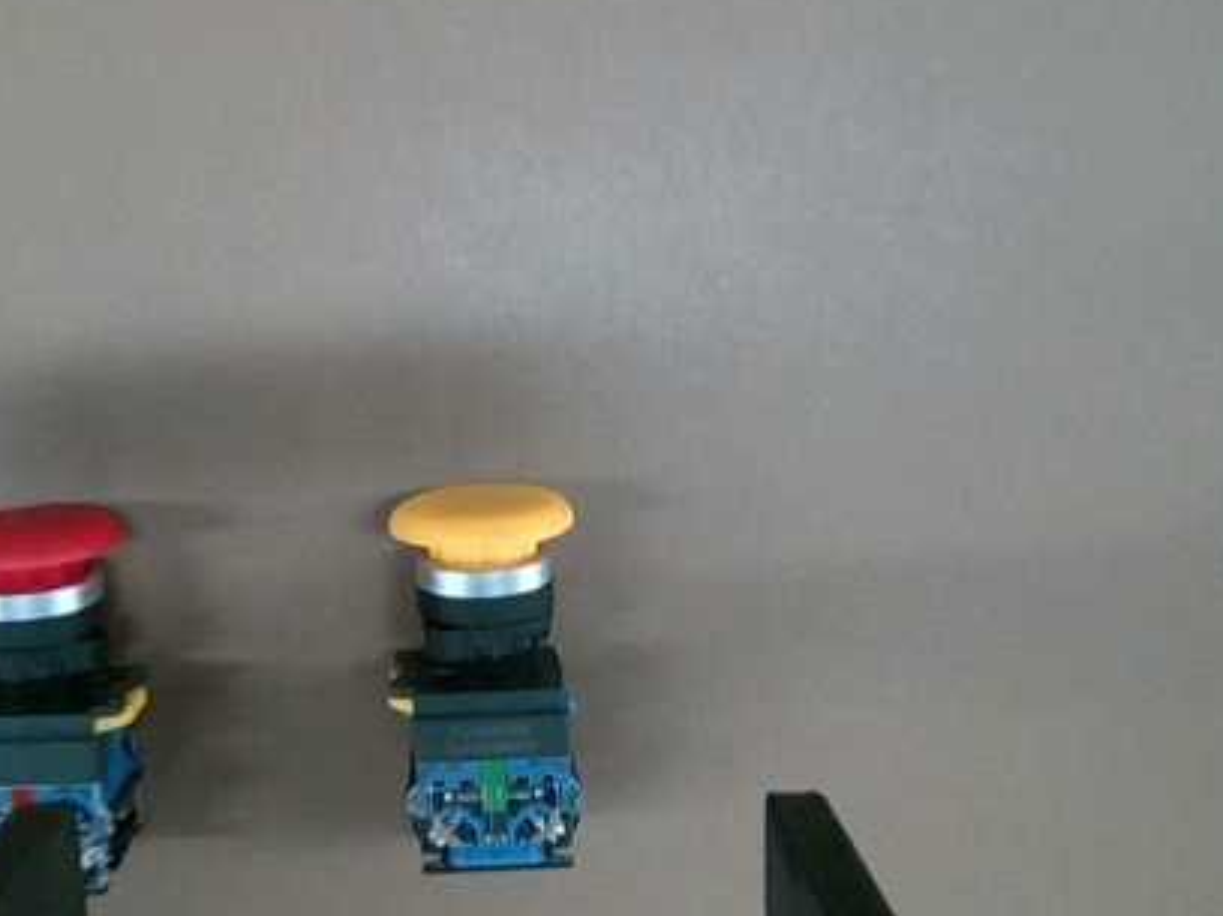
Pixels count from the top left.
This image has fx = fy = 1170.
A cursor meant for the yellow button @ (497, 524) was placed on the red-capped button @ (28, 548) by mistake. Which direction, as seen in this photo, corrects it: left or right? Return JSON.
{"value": "right"}
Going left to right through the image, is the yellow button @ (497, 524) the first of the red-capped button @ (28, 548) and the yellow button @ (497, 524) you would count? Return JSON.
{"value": "no"}
